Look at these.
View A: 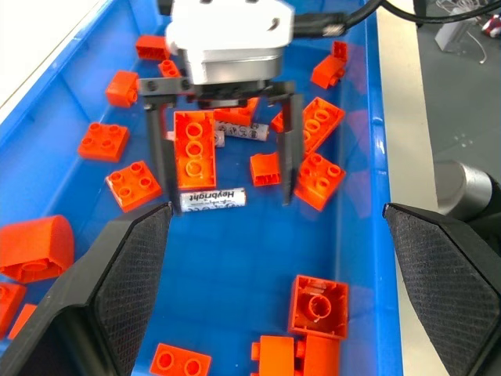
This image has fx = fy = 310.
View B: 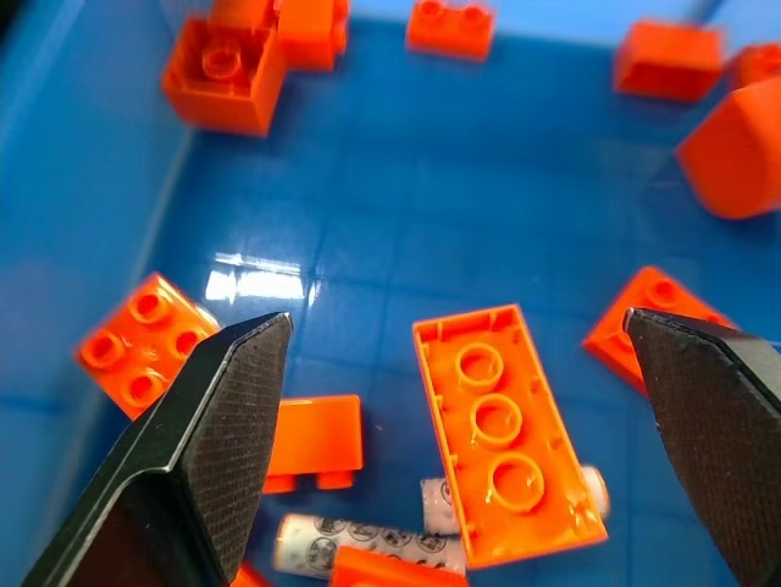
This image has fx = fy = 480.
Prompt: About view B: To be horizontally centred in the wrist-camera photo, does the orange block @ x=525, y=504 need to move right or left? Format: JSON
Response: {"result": "left"}

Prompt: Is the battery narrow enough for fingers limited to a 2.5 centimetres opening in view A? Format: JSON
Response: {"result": true}

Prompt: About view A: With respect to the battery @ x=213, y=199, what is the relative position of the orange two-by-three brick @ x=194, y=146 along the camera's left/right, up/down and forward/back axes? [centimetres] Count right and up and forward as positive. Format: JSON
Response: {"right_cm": -1.5, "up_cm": 3.7, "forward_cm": 1.4}

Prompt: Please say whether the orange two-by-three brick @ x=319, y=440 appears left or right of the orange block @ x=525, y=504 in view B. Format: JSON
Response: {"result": "left"}

